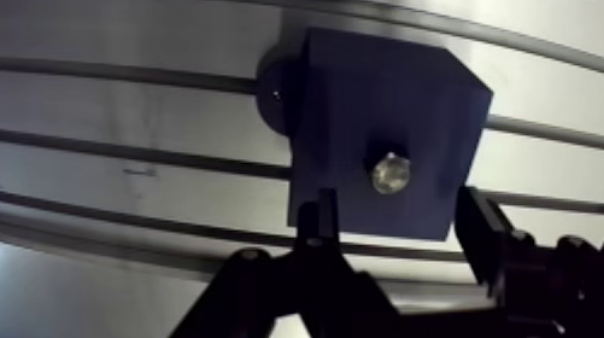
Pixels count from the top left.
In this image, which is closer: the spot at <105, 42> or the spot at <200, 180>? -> spot at <105, 42>
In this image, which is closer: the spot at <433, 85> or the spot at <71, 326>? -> spot at <433, 85>
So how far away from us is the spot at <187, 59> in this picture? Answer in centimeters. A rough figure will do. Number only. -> 24
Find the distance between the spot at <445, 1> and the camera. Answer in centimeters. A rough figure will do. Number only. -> 22
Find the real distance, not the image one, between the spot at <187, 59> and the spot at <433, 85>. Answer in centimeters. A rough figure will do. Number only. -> 13
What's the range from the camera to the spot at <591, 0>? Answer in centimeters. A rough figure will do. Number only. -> 21
